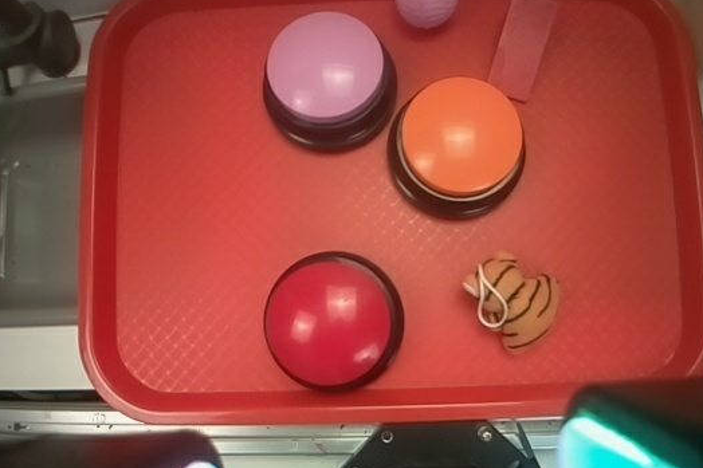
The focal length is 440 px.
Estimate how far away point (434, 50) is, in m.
0.288
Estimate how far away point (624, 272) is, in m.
0.281
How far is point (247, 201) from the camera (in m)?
0.284
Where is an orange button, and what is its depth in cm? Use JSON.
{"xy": [459, 140], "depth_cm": 24.7}
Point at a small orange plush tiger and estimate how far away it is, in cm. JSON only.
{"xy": [515, 303], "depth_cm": 24.9}
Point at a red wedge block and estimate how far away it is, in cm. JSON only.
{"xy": [521, 44], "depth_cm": 27.5}
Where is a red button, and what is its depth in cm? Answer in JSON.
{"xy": [333, 319], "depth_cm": 24.4}
